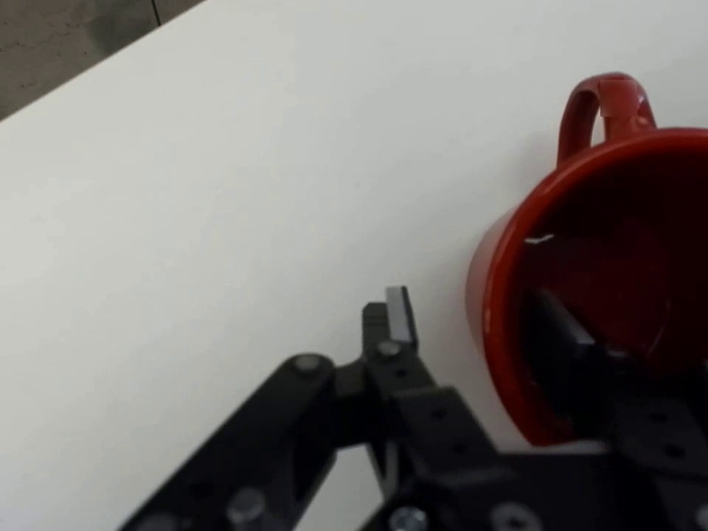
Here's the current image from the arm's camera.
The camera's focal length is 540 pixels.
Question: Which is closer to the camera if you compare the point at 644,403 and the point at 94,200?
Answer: point at 644,403

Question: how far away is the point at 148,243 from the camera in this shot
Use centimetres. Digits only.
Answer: 22.7

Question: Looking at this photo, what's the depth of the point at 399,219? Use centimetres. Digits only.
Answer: 21.7

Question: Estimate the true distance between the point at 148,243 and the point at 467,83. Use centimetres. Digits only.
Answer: 14.6

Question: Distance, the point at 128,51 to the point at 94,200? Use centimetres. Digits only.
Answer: 6.3

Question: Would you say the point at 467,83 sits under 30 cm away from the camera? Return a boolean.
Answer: True

